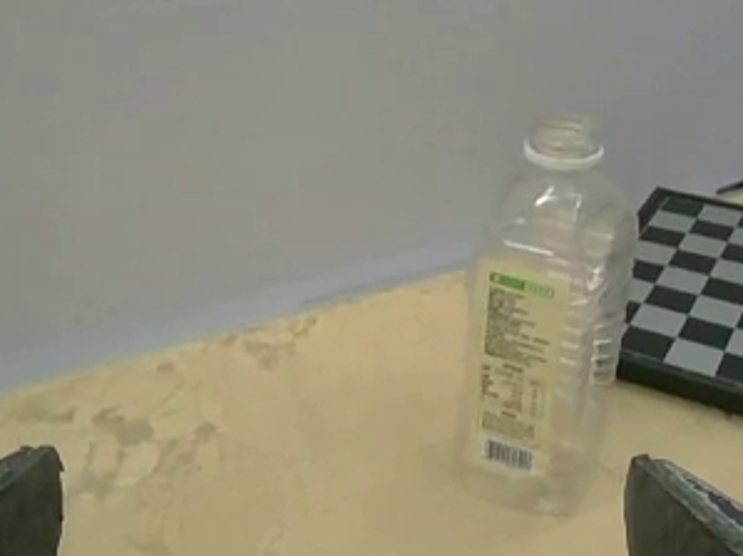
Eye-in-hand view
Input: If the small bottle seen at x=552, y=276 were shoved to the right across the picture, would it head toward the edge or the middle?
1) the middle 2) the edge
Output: 2
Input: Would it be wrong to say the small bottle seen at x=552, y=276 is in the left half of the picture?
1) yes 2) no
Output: 1
